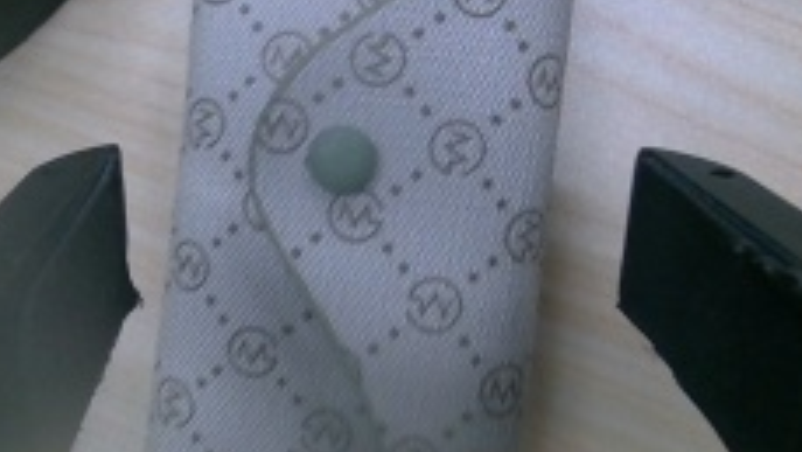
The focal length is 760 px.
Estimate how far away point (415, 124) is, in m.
0.116
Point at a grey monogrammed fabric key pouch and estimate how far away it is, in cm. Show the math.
Pixel: (376, 36)
Opposite edges: (177, 198), (539, 235)
Size in pixels = √((539 − 177)² + (235 − 198)²) = 364 px
True size ≈ 5.9 cm
Distance = focal length × true size ÷ size in pixels = 760 × 5.9 ÷ 364 = 12.3 cm
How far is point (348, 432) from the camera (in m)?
0.124
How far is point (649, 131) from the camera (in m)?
0.135
